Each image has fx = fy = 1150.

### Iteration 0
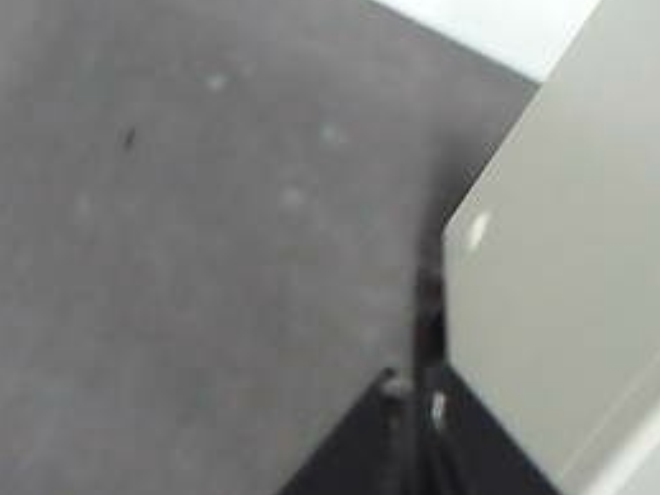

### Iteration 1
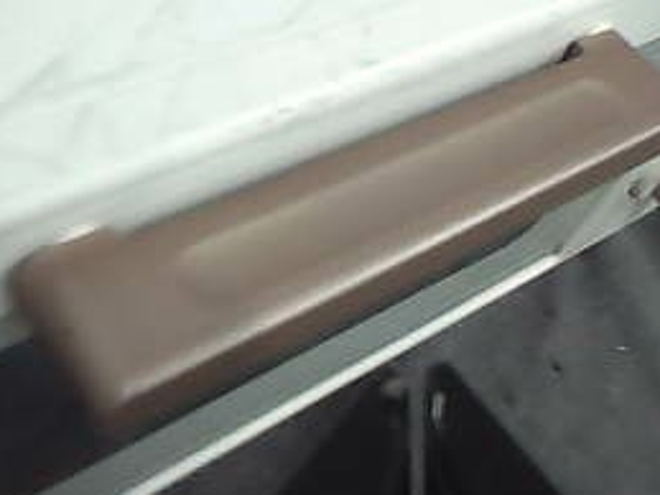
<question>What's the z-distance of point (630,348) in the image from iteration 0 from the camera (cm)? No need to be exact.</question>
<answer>31</answer>
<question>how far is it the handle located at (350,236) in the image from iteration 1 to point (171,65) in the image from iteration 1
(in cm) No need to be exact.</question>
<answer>4</answer>
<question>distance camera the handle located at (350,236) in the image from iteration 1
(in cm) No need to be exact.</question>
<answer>19</answer>
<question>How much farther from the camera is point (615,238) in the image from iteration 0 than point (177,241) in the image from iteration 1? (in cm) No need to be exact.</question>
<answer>16</answer>
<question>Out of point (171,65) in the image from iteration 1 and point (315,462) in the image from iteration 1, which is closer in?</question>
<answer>point (315,462) in the image from iteration 1</answer>
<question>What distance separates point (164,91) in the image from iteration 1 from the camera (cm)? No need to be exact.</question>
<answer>18</answer>
